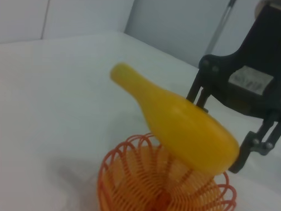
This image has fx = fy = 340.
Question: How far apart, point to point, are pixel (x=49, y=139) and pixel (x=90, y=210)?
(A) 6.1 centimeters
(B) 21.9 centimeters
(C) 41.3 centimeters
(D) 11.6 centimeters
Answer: D

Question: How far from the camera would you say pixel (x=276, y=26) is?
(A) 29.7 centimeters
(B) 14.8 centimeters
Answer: A

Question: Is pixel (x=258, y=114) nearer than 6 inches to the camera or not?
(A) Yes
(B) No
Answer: B

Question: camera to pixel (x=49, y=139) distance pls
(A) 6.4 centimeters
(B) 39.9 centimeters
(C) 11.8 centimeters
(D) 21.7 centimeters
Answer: B

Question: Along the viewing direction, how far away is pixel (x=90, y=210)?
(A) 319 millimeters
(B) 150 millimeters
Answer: A

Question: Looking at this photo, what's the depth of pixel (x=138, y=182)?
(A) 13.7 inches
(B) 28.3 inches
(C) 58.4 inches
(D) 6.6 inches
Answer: A

